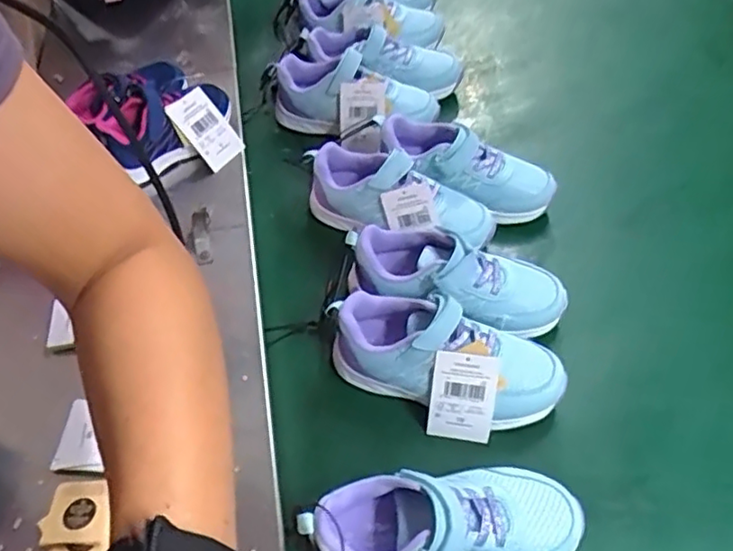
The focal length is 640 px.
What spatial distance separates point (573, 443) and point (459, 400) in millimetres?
112

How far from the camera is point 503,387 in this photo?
495 mm

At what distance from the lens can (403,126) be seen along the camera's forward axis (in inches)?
25.96

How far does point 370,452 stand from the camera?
1.665ft

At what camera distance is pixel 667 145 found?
29.71 inches

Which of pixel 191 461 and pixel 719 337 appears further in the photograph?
pixel 719 337

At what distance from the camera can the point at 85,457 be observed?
47.8 cm

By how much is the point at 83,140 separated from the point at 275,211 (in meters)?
0.391

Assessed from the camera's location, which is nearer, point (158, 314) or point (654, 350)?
point (158, 314)

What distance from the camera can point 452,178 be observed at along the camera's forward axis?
24.03 inches

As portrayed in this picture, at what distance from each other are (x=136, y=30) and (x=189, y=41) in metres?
0.075

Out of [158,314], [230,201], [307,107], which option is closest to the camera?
[158,314]

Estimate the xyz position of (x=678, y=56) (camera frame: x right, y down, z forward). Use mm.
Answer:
(336, -236, 688)

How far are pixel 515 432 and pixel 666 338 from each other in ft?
0.585

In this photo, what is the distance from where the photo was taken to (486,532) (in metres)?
0.420

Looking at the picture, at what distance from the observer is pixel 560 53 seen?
2.234ft

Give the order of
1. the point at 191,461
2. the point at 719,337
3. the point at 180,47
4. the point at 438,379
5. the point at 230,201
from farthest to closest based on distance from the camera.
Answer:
the point at 180,47, the point at 230,201, the point at 719,337, the point at 438,379, the point at 191,461

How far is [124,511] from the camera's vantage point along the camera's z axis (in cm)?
22.8

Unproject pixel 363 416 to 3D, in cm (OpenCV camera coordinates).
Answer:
(-0.3, 11.7, 53.4)

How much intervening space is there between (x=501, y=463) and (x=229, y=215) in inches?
13.68

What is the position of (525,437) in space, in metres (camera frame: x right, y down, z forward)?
(0.126, 0.129, 0.509)

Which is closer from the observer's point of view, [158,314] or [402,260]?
[158,314]

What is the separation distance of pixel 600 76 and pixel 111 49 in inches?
24.03
